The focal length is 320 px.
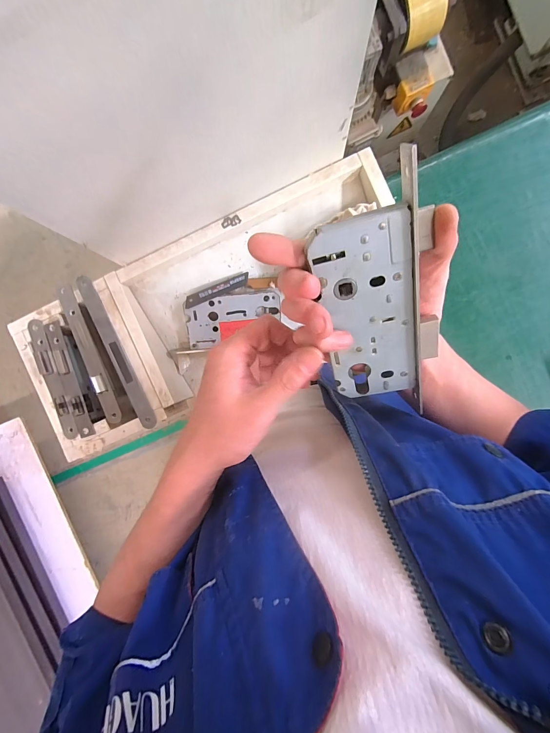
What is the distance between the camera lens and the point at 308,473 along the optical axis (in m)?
0.270

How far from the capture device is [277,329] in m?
0.257

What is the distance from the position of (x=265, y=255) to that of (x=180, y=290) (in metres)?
0.313

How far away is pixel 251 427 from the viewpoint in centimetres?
22.4

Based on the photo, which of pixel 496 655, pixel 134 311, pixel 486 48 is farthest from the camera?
pixel 486 48

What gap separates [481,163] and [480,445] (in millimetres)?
691

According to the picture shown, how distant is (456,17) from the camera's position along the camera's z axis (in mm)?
1557

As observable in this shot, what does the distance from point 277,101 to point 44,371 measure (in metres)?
0.448

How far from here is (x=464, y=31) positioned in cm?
155.1

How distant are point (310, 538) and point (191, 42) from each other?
13.11 inches

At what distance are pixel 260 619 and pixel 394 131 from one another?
4.398 ft

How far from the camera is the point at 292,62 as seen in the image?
253 millimetres

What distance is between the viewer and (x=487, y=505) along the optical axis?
0.194 m

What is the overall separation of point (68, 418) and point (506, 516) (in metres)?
0.510

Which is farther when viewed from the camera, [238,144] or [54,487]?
[54,487]

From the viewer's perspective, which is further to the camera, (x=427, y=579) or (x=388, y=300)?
(x=388, y=300)

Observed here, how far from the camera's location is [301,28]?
0.748ft

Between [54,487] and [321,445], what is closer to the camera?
[321,445]

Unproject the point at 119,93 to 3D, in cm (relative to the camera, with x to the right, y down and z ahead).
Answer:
(-10.7, -18.9, 21.8)

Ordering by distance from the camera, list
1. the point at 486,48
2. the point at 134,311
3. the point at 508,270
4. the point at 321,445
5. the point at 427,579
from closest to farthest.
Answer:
the point at 427,579
the point at 321,445
the point at 134,311
the point at 508,270
the point at 486,48

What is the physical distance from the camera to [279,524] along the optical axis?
218 mm

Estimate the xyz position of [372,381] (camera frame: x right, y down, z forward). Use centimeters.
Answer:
(7.9, 1.2, 25.3)

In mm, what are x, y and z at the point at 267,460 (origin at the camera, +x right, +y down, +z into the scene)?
(-7, 90, 302)
